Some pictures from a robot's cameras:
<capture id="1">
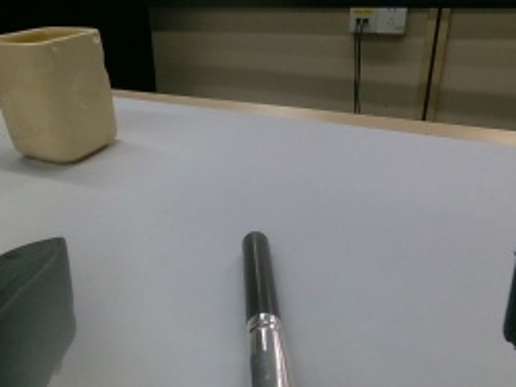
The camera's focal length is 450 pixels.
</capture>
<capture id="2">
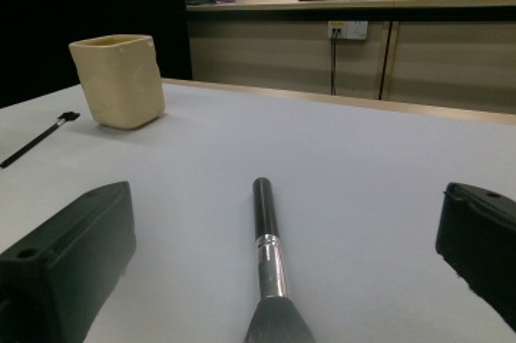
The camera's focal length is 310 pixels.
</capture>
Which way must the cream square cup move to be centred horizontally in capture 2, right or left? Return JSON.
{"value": "right"}
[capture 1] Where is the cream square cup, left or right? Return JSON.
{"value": "left"}
